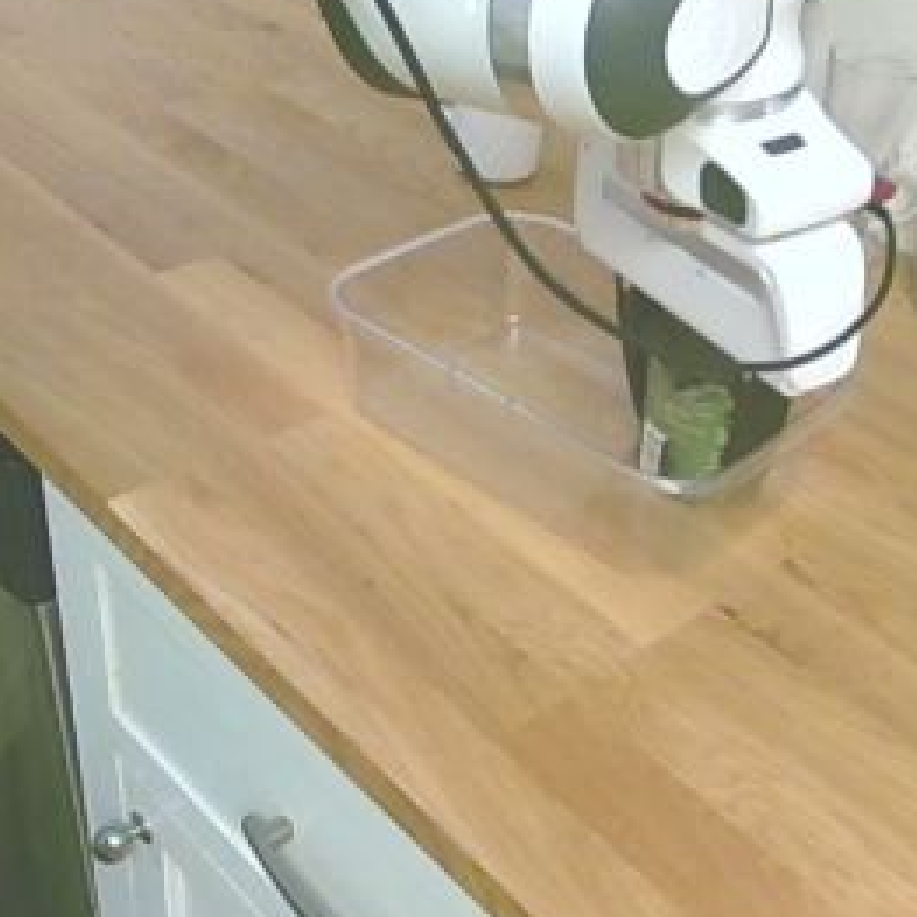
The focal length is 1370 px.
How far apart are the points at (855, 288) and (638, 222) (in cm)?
13.5
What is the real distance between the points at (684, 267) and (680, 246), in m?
0.010
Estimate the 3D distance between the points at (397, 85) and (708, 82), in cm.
14.1
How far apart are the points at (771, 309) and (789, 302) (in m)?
0.020
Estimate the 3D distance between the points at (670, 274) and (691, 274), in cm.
2.0
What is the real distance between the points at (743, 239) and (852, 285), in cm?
5.3
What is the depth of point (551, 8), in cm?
50.8
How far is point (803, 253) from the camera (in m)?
0.598
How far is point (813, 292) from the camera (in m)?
0.602
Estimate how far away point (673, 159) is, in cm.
61.4
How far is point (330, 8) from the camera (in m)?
0.572
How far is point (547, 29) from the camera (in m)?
0.512
